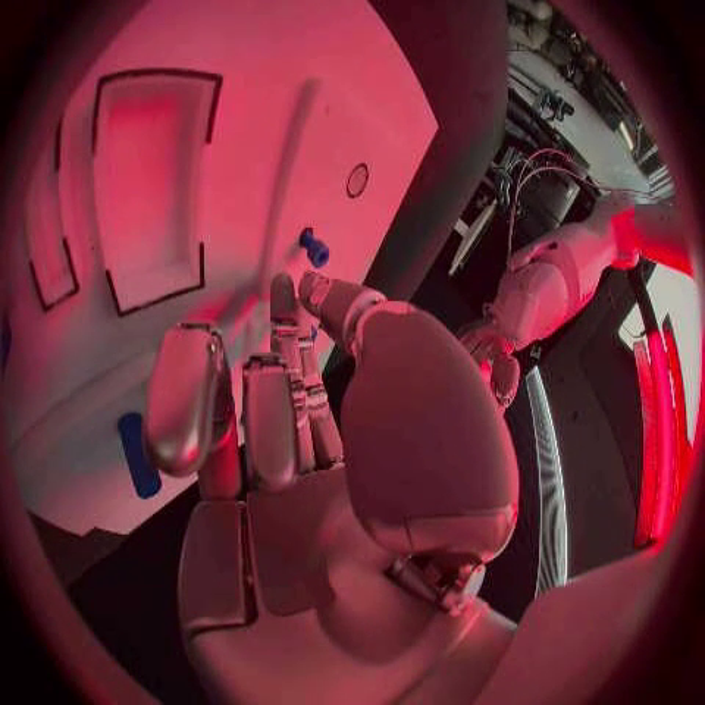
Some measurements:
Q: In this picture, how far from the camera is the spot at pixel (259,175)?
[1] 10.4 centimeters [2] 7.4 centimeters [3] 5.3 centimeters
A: [2]
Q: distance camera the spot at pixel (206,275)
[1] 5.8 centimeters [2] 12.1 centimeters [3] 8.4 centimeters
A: [3]
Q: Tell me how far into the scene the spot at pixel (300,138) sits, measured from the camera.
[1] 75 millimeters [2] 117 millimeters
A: [1]
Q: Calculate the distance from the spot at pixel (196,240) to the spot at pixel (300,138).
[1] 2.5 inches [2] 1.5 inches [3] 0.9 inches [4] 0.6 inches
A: [1]
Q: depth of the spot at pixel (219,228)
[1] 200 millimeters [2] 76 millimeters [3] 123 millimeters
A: [2]
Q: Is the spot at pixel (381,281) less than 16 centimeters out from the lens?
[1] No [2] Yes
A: [1]
